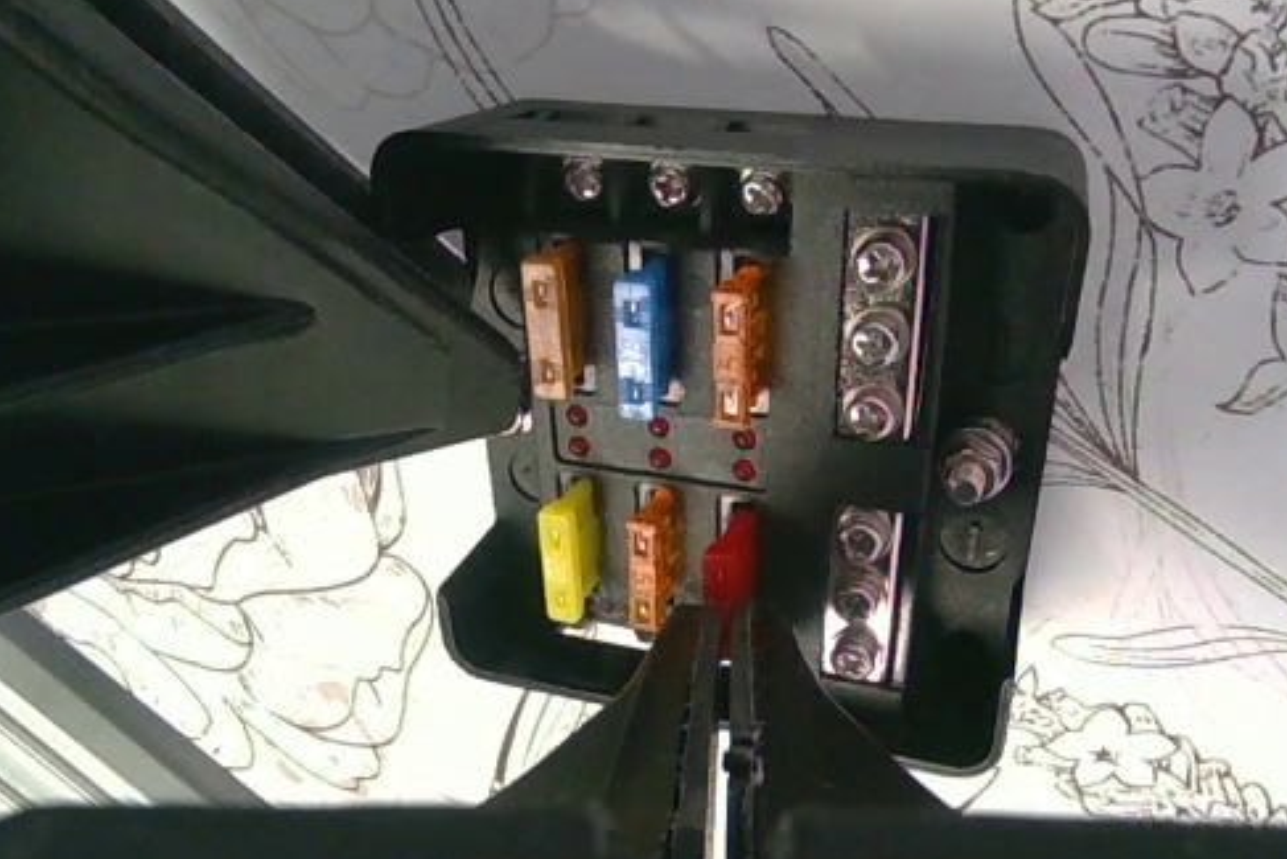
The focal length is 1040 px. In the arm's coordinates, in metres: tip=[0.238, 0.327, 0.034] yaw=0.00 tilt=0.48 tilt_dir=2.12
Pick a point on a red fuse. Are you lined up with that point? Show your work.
Red fuse: pixel (730, 561)
Spot straight below the gripper: (757, 515)
Error right in the picture: about 0.005 m (measured in the arm's xy plane; from this camera angle, the point appears left of the landing spot)
Error up in the picture: about 0.011 m (measured in the arm's xy plane; from this camera angle, the point appears below the landing spot)
Picture right, in the arm's axes = (cos(yaw), sin(yaw)) = (cos(0.00), sin(0.00)) = (1.000, 0.000)
Picture up, in the arm's axes = (-sin(yaw), cos(yaw)) = (0.000, 1.000)
Move = error right * picture right + error up * picture up = 0.005 * (1.000, 0.000) + 0.011 * (0.000, 1.000) = (0.005, 0.011) m
New position = tip + move = (0.238, 0.327) + (0.005, 0.011) = (0.243, 0.338) m
Length of the move = sqrt(0.005^2 + 0.011^2) = 0.012 m
Lined up (within 0.02 m)? 0.012 < 0.02, so yes
